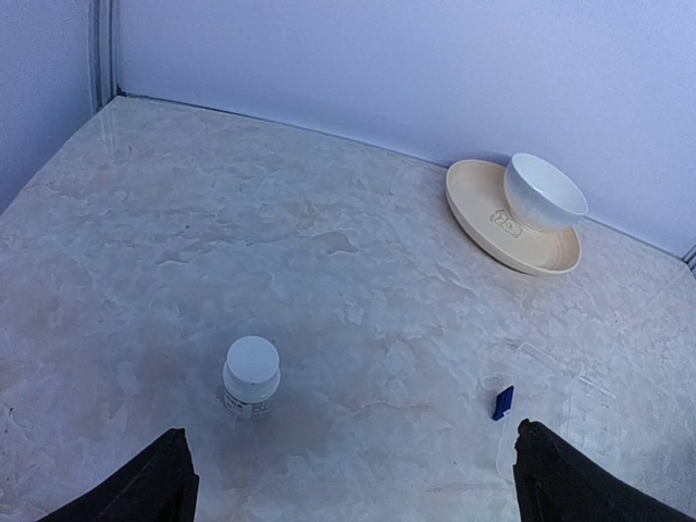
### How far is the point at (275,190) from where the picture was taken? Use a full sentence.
The distance between the lens and the point at (275,190) is 15.1 inches.

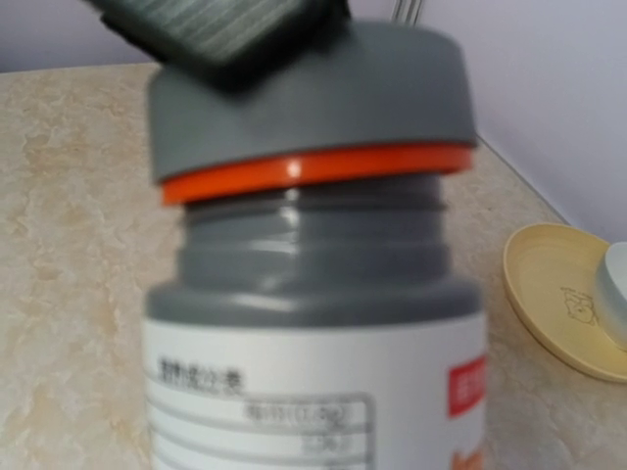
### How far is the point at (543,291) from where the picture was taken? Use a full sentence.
The distance between the lens and the point at (543,291) is 18.4 inches.

